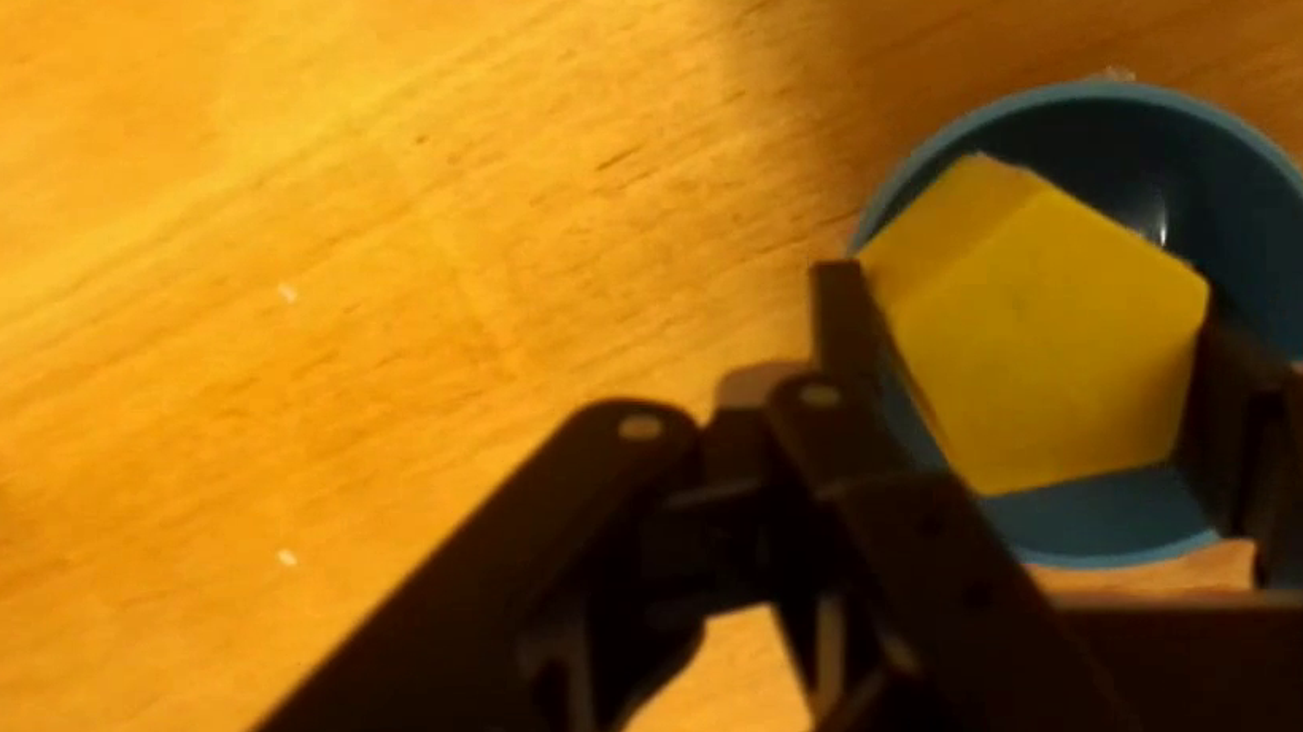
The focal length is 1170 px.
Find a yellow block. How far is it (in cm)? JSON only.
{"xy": [1063, 350], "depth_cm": 15.0}
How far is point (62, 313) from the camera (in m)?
0.311
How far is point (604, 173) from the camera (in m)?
0.281
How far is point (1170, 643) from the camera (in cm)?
9.2
